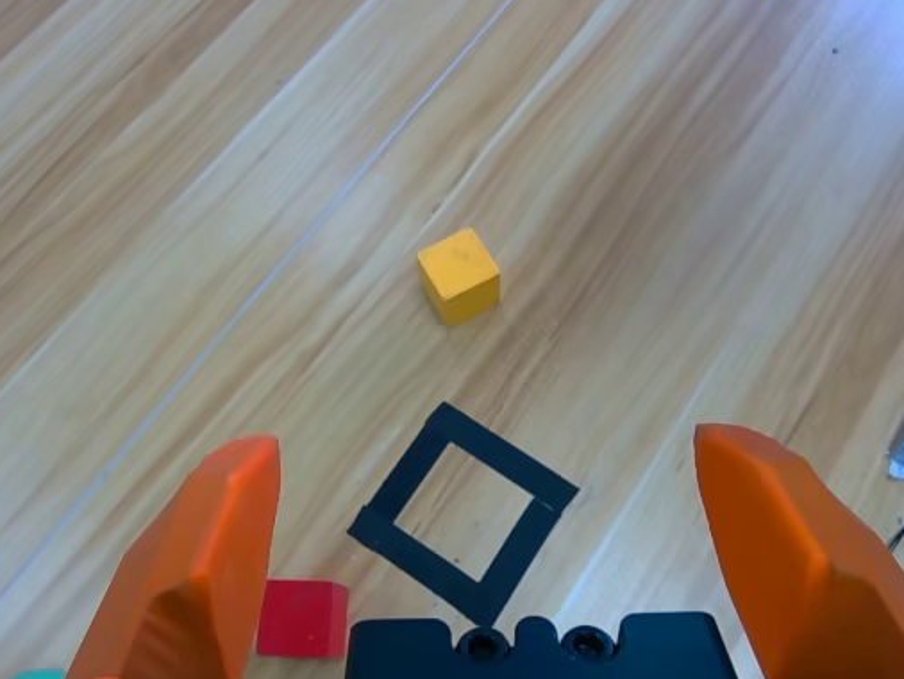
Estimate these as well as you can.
How wide is the tape square from the gripper's point of view?
Answer:
0.101 m
check: width of the yellow cube at <460, 274> < 0.03 m?
Answer:
no
Who's closer to the camera, the tape square or the red cube at <304, 622>?
Answer:
the red cube
For the log: distance between the red cube at <304, 622> and the yellow cube at <460, 274>?
Answer:
0.225 m
